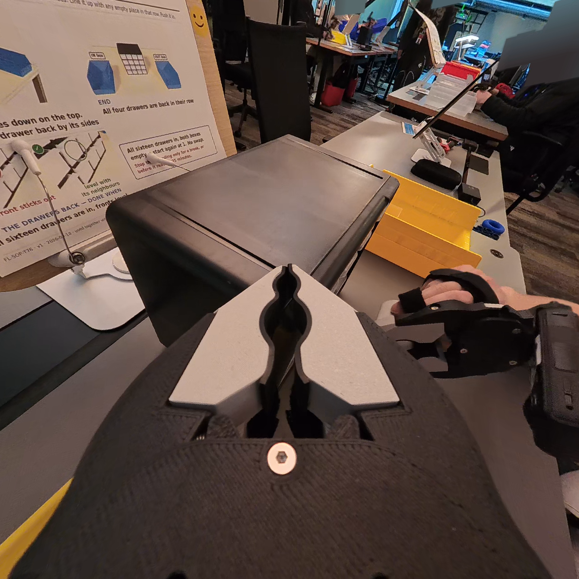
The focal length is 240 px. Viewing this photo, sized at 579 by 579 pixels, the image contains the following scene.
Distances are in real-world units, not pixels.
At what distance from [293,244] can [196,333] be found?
0.107 metres

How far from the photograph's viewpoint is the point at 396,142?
4.030 feet

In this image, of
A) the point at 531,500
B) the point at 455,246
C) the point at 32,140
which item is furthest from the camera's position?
the point at 455,246

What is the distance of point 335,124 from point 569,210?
3174 mm

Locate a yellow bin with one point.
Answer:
(426, 232)

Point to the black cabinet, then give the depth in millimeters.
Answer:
(266, 200), 205 millimeters

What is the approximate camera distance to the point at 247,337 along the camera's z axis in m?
0.085

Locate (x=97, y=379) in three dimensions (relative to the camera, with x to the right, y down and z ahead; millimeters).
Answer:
(-227, 107, 287)

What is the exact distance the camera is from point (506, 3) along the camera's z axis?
4.367 meters

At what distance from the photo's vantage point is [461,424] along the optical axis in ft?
0.195

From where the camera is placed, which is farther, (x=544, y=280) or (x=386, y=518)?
(x=544, y=280)

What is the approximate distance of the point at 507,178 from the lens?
169.8 cm

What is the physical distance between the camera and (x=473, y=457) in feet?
0.176

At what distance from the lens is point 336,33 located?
135.49 inches

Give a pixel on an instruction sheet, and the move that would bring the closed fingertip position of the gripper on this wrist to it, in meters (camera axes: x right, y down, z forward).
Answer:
[103, 119], offset (-0.175, -0.147, 0.077)

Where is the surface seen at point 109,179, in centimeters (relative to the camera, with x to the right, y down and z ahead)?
(-18.1, -11.0, 24.3)

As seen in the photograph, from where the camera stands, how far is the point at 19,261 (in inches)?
7.87

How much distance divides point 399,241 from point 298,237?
0.383 m

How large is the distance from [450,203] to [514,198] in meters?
3.201

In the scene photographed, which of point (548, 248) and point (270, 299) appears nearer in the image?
point (270, 299)
